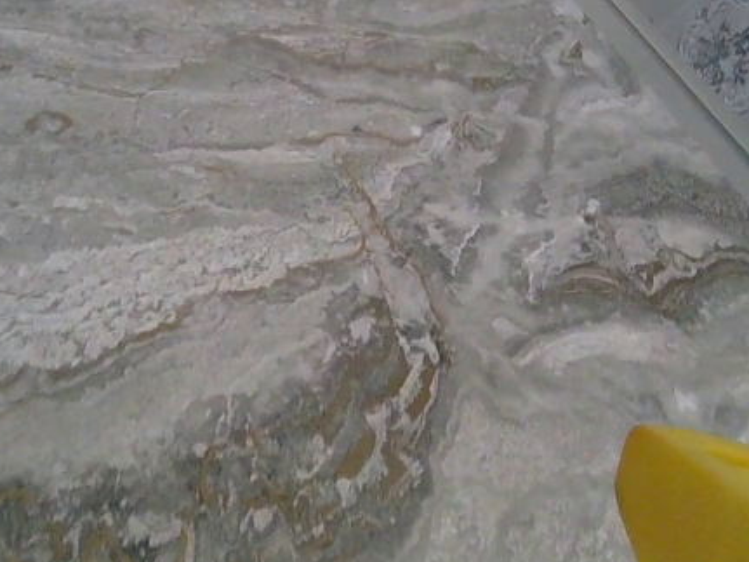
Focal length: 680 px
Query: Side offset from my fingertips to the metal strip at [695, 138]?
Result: Looks like 15.7 centimeters right.
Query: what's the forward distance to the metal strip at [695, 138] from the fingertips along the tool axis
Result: That'd be 17.2 centimeters.
